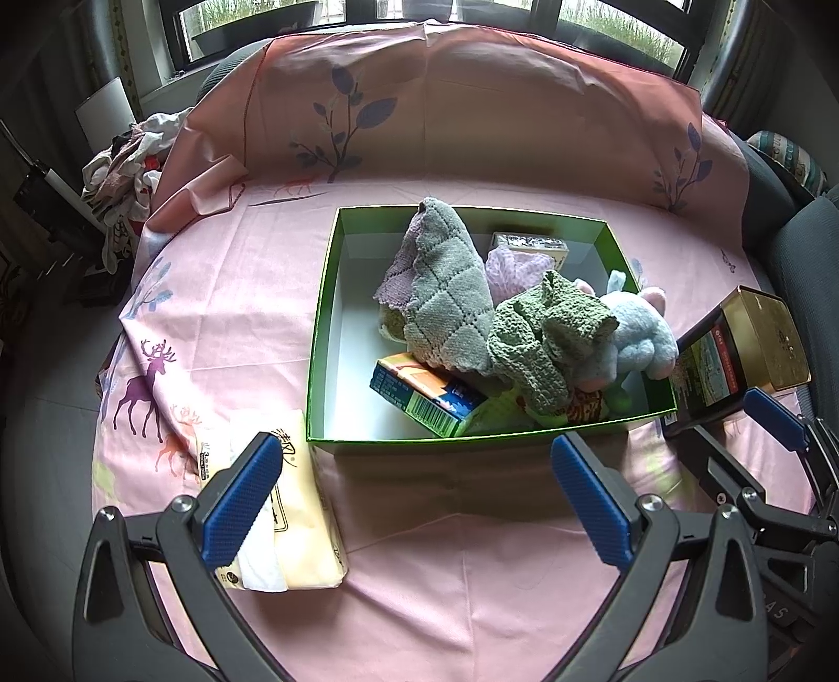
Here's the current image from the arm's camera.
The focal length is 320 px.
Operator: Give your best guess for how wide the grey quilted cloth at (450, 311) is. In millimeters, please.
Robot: 58
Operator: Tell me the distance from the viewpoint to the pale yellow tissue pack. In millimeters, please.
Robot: 165
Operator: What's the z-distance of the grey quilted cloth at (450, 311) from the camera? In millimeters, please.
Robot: 220
